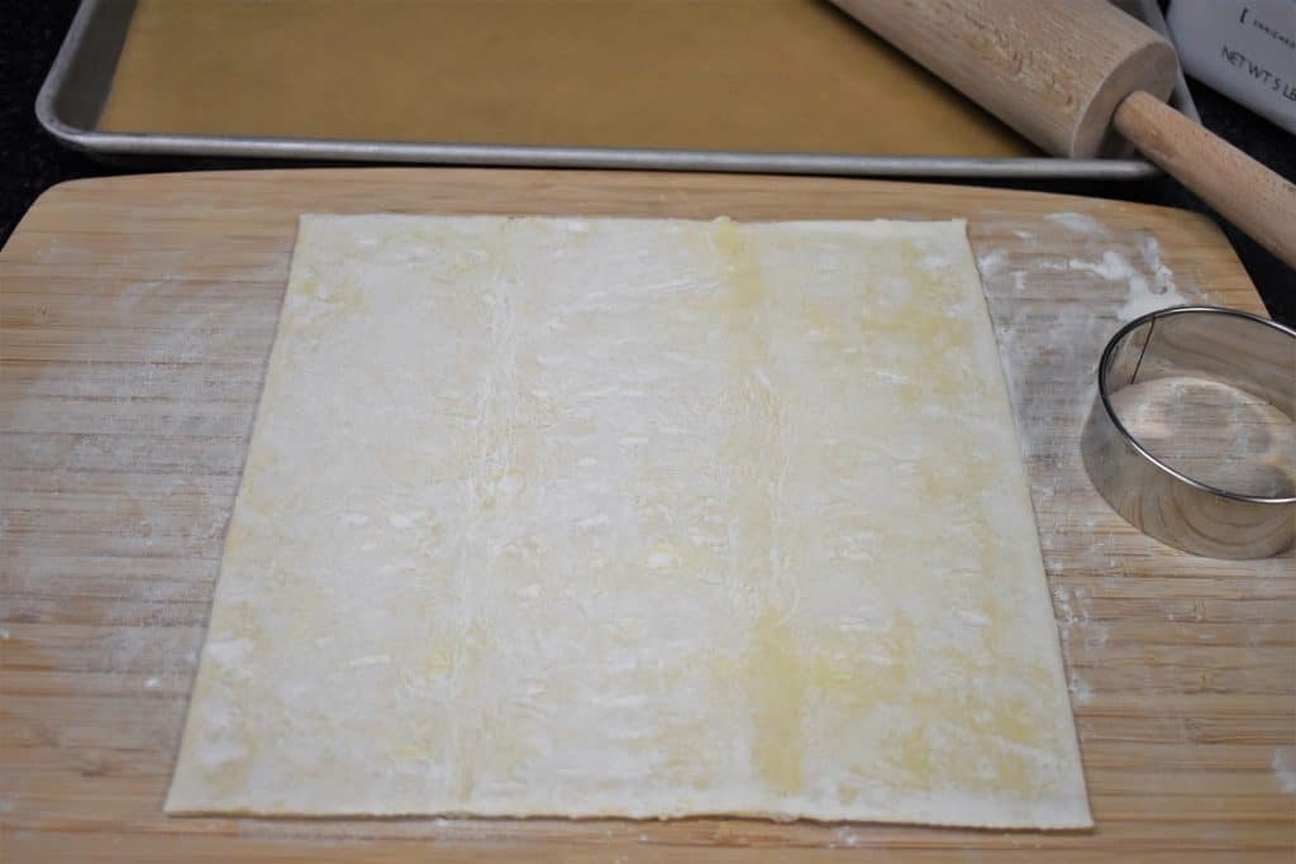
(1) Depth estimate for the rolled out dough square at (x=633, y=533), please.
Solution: 58.1 centimeters.
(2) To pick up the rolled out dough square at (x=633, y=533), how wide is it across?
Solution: 25.0 centimeters.
